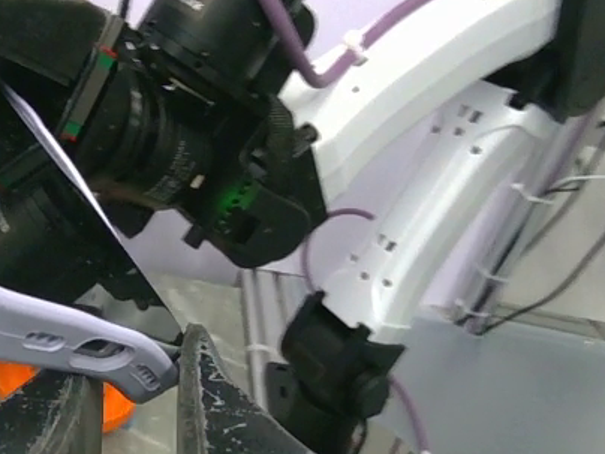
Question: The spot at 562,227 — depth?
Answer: 86.7 centimetres

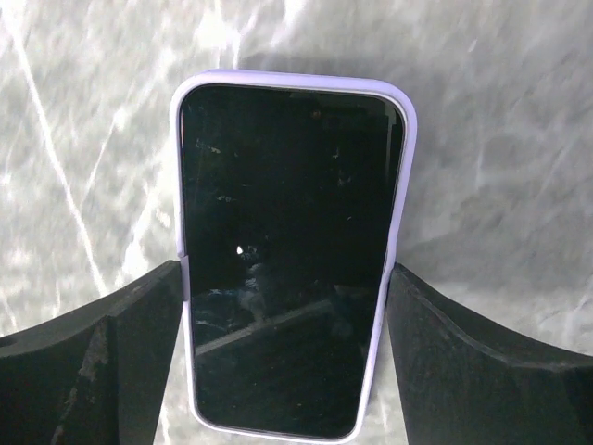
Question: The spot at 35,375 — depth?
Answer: 6.5 centimetres

